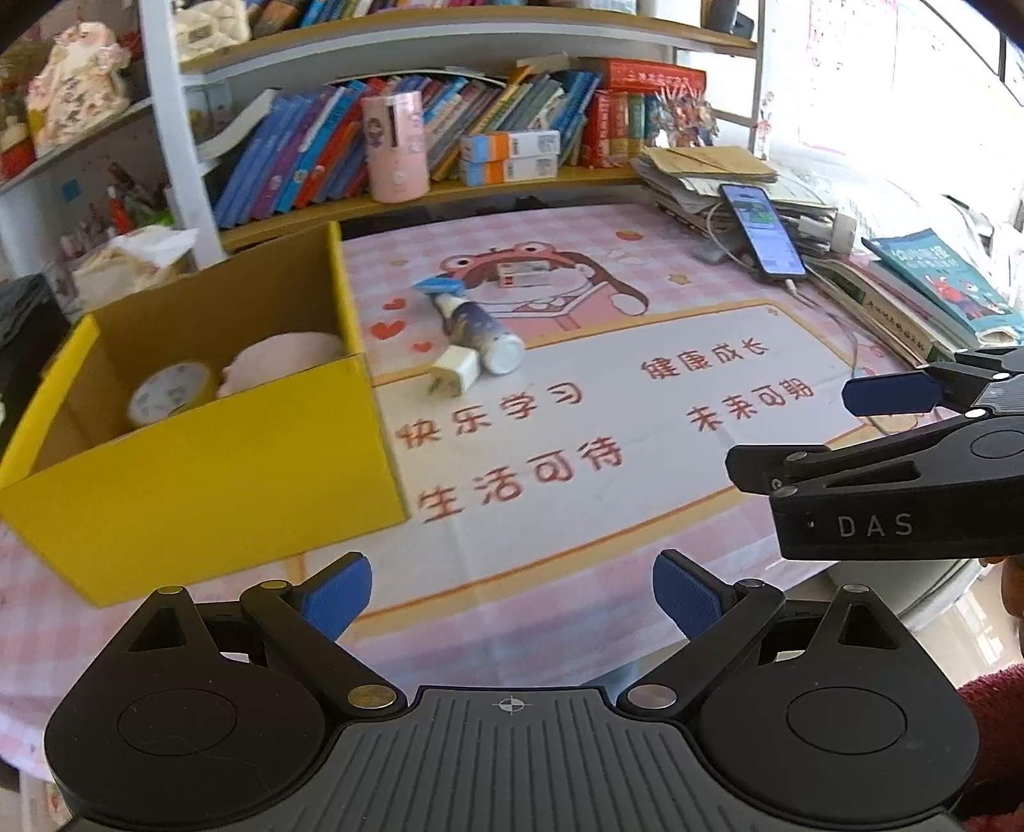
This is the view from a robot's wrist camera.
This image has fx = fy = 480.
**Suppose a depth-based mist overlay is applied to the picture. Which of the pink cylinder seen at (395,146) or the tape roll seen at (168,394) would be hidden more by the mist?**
the pink cylinder

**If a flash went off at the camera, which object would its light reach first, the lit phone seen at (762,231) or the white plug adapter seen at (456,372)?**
the white plug adapter

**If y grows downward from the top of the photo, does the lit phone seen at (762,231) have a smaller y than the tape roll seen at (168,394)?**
yes

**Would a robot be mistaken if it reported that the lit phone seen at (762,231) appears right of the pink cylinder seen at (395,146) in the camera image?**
no

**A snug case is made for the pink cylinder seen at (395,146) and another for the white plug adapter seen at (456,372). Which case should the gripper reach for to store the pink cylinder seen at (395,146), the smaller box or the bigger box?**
the bigger box

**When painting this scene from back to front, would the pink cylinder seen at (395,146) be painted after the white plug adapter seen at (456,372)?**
no

